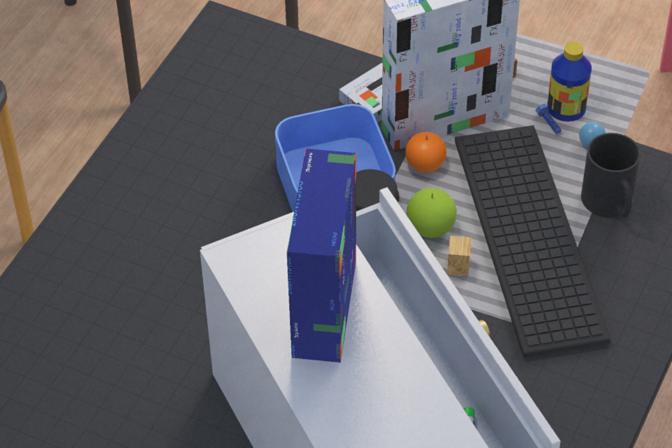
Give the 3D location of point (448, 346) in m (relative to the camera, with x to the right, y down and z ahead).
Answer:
(0.150, 0.163, 2.471)

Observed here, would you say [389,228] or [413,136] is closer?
[389,228]

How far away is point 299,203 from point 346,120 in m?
0.722

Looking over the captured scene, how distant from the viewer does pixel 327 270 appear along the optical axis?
7.194 feet

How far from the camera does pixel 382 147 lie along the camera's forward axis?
9.404 feet

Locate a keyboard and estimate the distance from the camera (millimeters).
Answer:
(530, 242), 2802 millimeters

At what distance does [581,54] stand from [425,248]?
23.17 inches

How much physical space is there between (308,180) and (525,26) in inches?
79.59

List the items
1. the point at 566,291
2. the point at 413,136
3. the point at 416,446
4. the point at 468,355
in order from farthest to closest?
the point at 413,136 > the point at 566,291 > the point at 468,355 > the point at 416,446

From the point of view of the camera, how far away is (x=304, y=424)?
89.59 inches

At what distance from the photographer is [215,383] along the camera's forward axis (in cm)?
266.3

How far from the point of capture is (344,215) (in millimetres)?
2211

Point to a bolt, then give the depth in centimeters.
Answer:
(548, 117), 297.0 centimeters

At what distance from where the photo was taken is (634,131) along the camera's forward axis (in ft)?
13.012

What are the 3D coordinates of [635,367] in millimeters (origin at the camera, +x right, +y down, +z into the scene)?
(433, 207, 2675)

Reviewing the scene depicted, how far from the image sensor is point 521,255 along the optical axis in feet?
9.139

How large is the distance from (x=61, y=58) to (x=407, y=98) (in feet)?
4.795

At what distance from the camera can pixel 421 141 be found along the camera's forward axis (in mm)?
2881

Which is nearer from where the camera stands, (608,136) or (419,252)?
(419,252)
